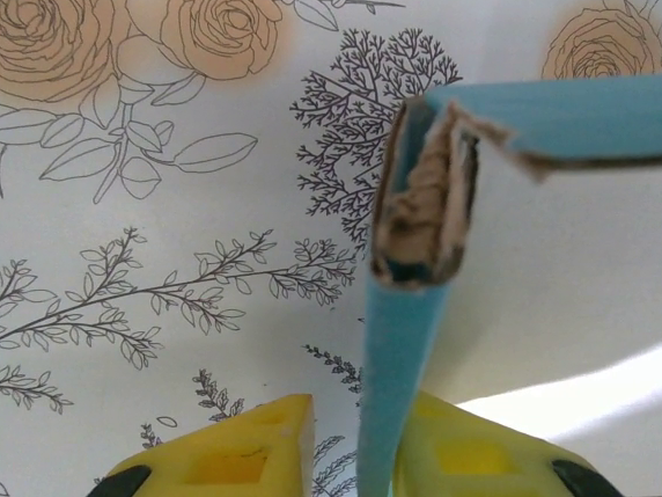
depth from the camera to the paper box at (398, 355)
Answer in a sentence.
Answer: Looking through the camera, the paper box at (398, 355) is about 12.3 cm away.
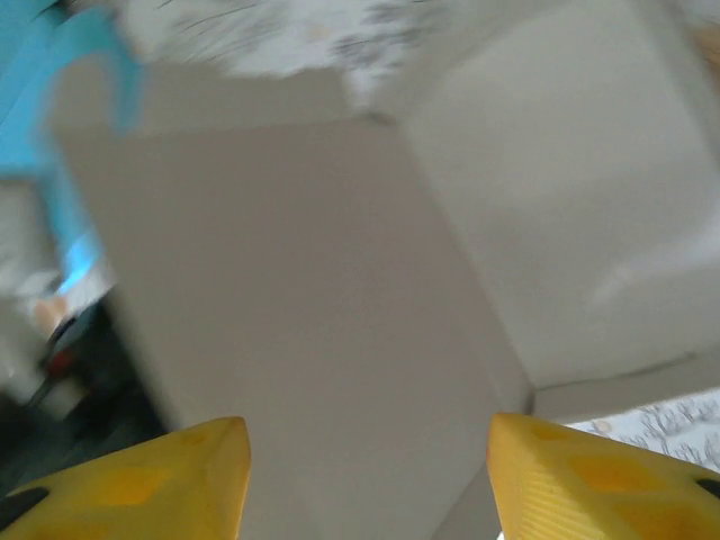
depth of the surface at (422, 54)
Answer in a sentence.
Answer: Looking through the camera, the surface at (422, 54) is about 24.8 cm away.
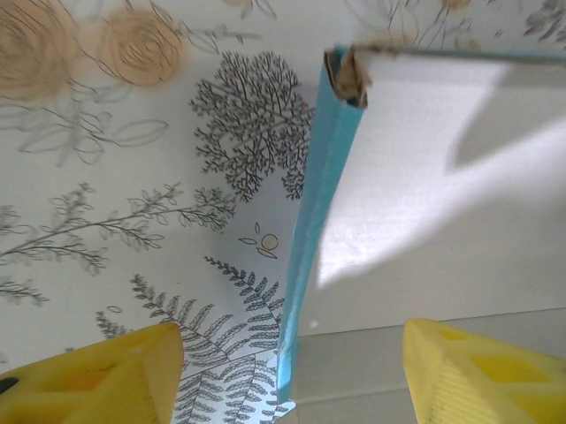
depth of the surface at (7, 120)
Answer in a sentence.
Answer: Looking through the camera, the surface at (7, 120) is about 11.7 cm away.
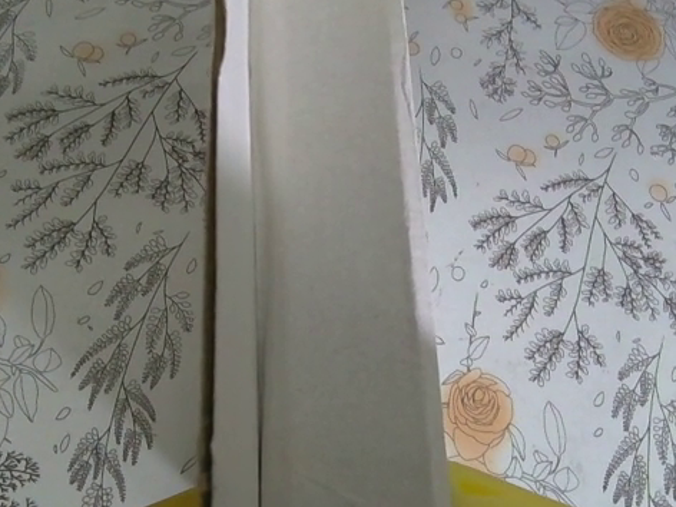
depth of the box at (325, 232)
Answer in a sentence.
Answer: Looking through the camera, the box at (325, 232) is about 7.8 cm away.
